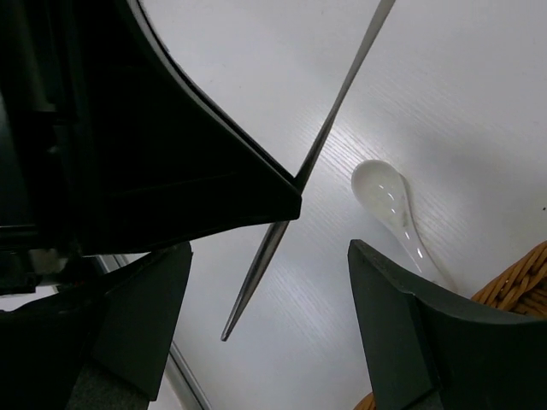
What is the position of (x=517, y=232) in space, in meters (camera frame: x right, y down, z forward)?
(0.185, 0.024, 0.259)

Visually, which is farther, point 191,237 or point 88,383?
point 191,237

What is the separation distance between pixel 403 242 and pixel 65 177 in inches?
10.49

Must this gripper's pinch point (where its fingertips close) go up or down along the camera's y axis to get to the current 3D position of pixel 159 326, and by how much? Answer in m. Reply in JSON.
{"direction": "down", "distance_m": 0.023}

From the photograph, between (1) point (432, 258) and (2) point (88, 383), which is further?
(1) point (432, 258)

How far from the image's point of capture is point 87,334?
0.234 ft

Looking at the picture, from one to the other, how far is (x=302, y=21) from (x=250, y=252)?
269mm

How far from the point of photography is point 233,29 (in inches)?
16.97

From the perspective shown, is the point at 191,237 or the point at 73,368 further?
the point at 191,237

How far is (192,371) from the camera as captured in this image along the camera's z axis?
0.40 meters

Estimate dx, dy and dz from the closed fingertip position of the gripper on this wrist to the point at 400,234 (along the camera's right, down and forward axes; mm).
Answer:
(112, 9, 148)

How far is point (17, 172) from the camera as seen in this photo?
3.35 inches

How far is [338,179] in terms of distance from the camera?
33.7 cm

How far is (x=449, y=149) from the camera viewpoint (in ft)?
0.95

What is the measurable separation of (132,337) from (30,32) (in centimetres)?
8.2

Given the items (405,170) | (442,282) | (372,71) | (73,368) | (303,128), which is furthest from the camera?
(303,128)

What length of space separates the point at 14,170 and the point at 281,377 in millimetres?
326

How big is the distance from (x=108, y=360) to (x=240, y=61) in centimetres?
40.2

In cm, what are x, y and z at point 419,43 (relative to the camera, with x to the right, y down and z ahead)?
(13.1, -15.0, 31.4)

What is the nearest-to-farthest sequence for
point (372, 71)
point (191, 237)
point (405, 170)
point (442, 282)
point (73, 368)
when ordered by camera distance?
point (73, 368)
point (191, 237)
point (442, 282)
point (405, 170)
point (372, 71)

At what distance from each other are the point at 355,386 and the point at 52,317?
30.5cm

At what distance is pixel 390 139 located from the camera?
317mm

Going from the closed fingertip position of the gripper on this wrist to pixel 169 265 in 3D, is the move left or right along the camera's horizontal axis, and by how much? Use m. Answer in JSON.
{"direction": "left", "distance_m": 0.035}

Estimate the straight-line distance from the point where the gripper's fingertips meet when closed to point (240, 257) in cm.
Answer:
24.2

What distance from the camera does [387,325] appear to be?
0.09 meters

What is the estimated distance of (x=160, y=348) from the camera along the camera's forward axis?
4.47 inches

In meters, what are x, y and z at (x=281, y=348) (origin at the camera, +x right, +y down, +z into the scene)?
(0.001, 0.151, 0.346)
